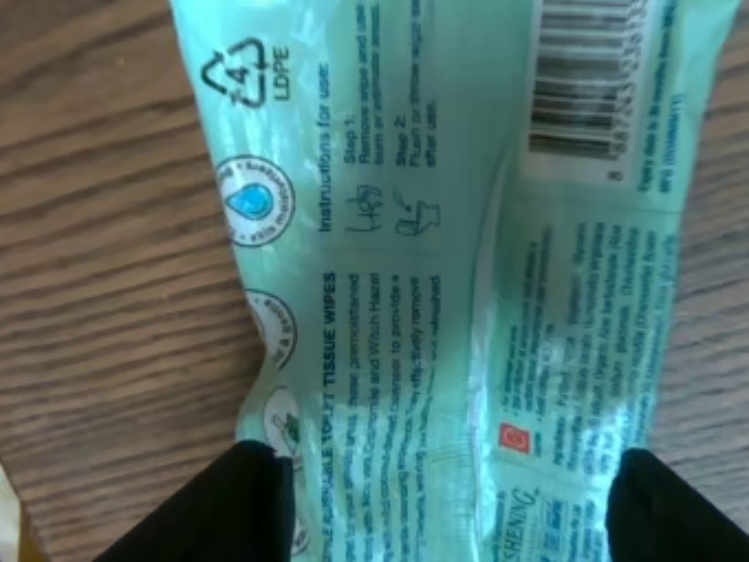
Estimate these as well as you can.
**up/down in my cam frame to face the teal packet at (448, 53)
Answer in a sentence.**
Go up.

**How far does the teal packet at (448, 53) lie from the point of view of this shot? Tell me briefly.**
About 0.096 m from the camera.

